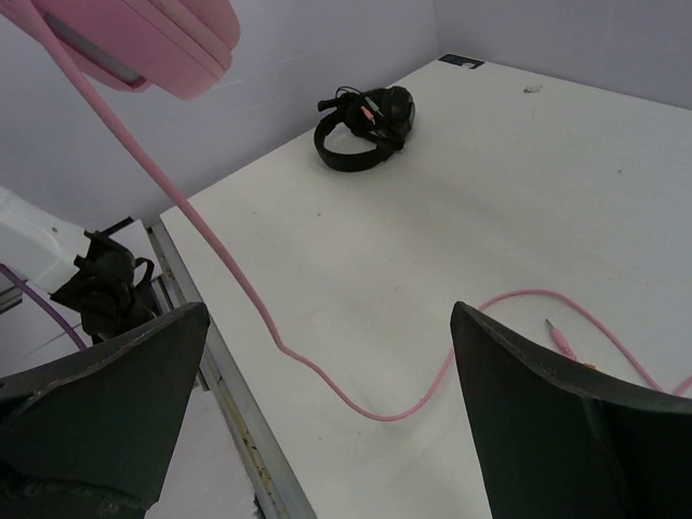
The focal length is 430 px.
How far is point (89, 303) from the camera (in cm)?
45.7
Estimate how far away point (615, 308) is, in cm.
41.5
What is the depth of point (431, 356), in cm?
43.3
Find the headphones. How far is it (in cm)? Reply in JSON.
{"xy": [378, 116], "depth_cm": 68.5}
